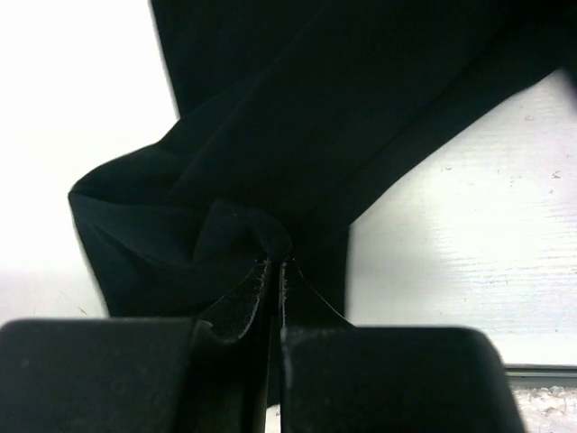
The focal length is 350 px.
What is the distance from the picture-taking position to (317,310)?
0.300 feet

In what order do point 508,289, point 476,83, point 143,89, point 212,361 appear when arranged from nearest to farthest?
point 212,361 → point 476,83 → point 508,289 → point 143,89

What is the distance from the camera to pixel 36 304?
29.5 centimetres

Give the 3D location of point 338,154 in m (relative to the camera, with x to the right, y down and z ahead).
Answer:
(0.025, -0.037, 0.201)

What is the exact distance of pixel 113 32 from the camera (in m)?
0.251

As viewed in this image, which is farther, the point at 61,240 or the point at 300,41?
the point at 61,240

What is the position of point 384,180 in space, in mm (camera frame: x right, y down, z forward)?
(54, -23, 209)

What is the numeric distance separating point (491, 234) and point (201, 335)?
215 millimetres

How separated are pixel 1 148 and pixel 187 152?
0.180 meters

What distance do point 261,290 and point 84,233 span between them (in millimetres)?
196

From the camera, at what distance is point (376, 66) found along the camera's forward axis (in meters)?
0.186

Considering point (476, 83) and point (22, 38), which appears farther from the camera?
point (22, 38)

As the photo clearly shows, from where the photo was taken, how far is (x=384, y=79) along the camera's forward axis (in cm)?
18.7

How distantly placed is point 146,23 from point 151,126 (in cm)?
7.1

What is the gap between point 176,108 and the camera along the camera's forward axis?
23.9cm

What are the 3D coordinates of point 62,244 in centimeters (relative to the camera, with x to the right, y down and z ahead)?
(-18.8, 2.0, 28.2)

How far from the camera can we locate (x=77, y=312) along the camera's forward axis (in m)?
0.287

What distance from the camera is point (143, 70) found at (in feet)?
0.817

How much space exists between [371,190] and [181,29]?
0.521 ft

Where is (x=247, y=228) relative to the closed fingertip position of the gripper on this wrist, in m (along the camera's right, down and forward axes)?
(-0.016, -0.020, 0.035)

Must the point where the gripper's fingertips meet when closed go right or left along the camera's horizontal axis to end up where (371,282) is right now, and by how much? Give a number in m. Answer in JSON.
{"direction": "right", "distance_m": 0.059}

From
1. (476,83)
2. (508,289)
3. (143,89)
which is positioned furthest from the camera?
(143,89)

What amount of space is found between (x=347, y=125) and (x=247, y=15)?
0.295 feet

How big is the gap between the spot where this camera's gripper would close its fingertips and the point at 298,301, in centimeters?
5.2

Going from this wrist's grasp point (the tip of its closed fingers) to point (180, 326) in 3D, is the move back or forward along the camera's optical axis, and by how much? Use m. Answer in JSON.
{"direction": "back", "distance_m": 0.113}

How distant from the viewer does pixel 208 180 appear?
0.216 m

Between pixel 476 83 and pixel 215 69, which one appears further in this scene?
pixel 215 69
